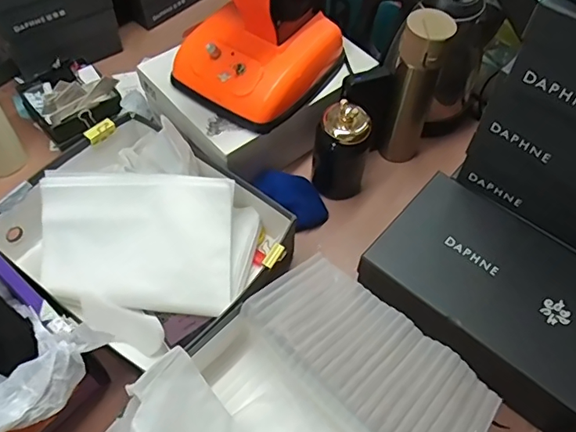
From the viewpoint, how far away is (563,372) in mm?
542

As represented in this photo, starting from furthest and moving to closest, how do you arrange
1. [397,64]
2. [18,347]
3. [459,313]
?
[397,64] → [459,313] → [18,347]

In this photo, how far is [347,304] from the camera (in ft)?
1.993

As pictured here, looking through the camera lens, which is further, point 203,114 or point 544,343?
point 203,114

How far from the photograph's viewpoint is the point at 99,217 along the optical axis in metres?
0.645

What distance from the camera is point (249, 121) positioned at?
69.7 cm

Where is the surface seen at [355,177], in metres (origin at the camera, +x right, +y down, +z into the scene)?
(0.102, -0.058, 0.771)

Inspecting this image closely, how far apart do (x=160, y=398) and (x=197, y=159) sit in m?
0.339

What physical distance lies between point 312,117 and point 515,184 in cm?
29.2

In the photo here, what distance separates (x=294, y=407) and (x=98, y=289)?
27.8cm

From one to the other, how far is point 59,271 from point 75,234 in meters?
0.048

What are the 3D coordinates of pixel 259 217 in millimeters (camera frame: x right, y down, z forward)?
(-39, 2, 712)

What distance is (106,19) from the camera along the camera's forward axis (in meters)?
0.891

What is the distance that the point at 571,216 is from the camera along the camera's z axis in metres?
0.593

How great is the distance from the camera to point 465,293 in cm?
58.6

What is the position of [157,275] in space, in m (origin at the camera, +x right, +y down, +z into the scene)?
(-0.160, 0.073, 0.643)

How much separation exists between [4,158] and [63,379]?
1.456 feet

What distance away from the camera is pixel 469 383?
1.816ft

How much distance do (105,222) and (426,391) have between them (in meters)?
0.426

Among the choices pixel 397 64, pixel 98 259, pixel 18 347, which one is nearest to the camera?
pixel 18 347

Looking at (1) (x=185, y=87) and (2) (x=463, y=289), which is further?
(1) (x=185, y=87)

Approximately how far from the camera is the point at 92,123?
28.90 inches

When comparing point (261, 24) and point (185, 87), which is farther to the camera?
point (185, 87)
